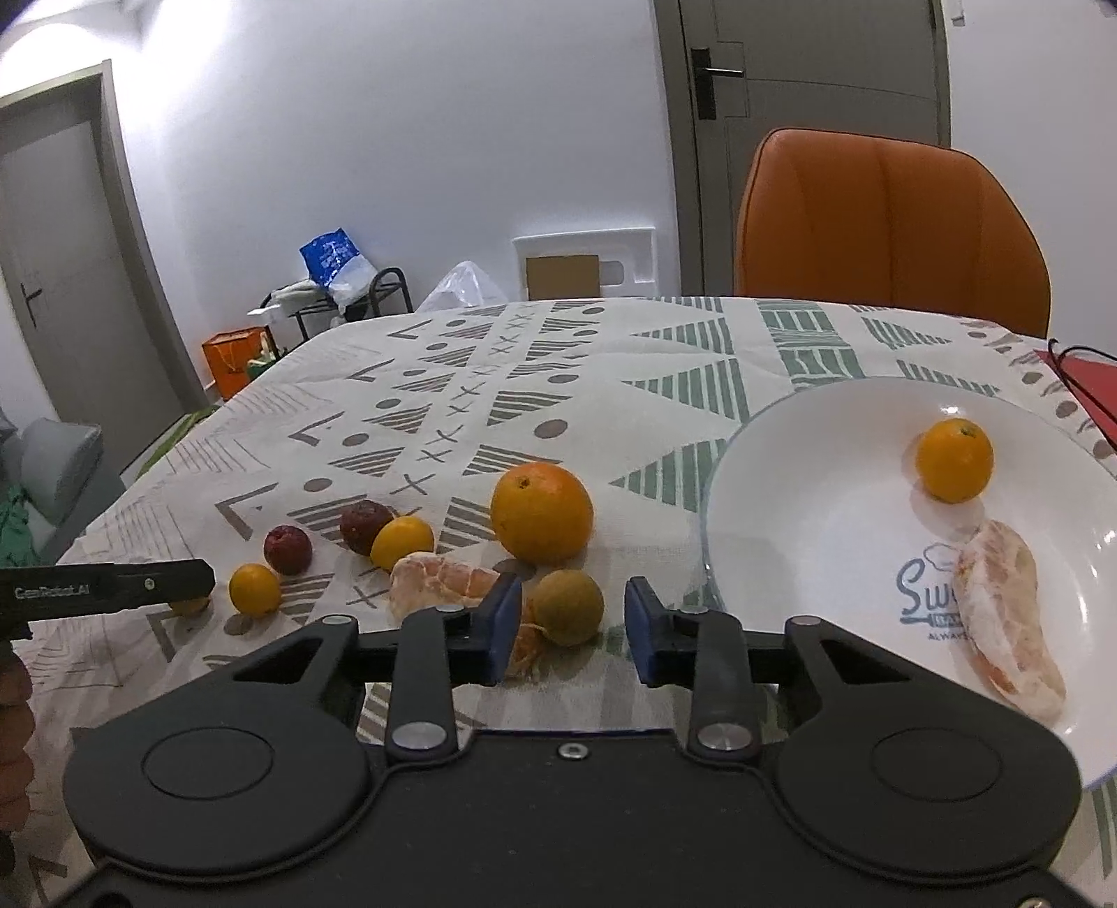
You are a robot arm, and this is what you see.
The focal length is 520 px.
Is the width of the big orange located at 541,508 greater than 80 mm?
No

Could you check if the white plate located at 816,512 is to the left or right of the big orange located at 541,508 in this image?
Right

